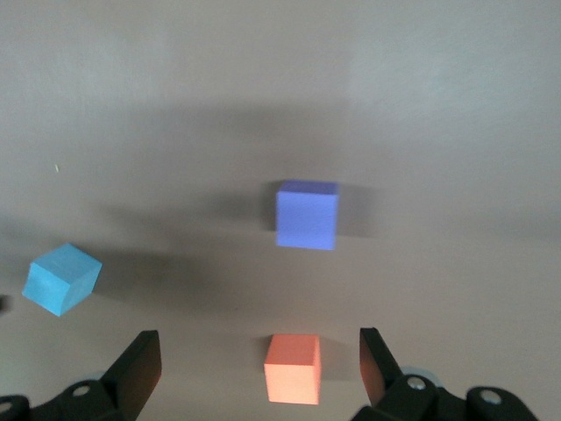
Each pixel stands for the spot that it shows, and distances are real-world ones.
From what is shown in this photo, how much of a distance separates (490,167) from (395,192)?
10.1 cm

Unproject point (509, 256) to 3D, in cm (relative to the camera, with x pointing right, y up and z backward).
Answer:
(26.1, -5.1, -38.7)

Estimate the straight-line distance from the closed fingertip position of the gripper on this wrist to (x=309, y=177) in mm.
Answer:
259

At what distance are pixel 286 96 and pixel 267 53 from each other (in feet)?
0.157

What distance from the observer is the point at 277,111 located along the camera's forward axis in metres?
0.382

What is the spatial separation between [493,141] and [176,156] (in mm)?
360

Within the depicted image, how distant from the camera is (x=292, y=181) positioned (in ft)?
1.304

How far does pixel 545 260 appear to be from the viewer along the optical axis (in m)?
0.381

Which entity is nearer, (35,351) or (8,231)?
(8,231)

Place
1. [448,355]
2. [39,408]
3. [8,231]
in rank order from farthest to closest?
[8,231] → [448,355] → [39,408]

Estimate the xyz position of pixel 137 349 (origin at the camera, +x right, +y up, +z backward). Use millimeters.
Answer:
(-56, -53, -130)

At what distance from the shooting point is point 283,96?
37.6cm

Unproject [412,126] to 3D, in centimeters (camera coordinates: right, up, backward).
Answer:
(13.9, 9.1, -36.3)

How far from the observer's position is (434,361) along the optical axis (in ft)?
1.463

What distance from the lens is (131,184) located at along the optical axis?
0.443 meters

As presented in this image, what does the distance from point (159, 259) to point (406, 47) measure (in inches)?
15.67

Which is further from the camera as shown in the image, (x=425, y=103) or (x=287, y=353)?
(x=287, y=353)

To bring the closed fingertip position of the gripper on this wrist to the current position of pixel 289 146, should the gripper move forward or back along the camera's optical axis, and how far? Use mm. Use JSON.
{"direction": "forward", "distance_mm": 228}

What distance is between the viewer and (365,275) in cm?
42.5

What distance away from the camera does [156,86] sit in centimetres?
39.7

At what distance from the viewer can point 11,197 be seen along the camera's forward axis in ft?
1.582

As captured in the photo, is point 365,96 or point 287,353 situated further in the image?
point 287,353

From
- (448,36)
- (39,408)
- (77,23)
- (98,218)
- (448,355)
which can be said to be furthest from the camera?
(98,218)

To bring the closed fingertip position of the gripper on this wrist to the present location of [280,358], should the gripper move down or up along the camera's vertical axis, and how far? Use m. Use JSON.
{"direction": "down", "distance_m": 0.125}

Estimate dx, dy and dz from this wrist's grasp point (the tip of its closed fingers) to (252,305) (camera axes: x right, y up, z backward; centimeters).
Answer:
(-3.0, -7.0, -30.4)

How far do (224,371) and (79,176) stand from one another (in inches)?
13.76

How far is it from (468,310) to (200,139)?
38.9 centimetres
